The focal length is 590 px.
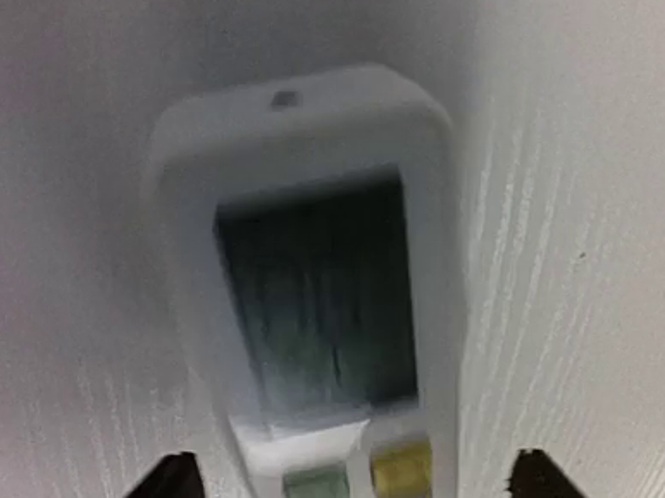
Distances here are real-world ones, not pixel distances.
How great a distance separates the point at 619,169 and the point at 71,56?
105 mm

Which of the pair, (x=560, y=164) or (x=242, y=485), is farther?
(x=242, y=485)

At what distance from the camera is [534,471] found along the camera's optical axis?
0.282 feet

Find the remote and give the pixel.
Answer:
(317, 281)

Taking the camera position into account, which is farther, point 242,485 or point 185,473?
point 242,485

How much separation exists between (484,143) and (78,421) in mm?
100

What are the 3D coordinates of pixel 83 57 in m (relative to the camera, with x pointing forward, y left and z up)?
(0.085, 0.040, 0.030)

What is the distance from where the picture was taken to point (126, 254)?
0.330ft

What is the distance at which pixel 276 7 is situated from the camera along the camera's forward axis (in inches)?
3.43

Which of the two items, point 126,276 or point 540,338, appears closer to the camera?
point 126,276

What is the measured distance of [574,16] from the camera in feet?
0.312

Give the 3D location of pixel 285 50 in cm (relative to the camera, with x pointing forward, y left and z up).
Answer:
(9.0, 0.8, 3.2)

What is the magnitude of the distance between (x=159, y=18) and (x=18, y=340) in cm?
6.8

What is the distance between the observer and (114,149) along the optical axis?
0.303 feet

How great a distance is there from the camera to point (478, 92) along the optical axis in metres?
0.098

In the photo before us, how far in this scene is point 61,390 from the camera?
0.362 feet

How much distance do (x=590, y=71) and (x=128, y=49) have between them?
0.083 metres

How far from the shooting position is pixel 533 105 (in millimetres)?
101
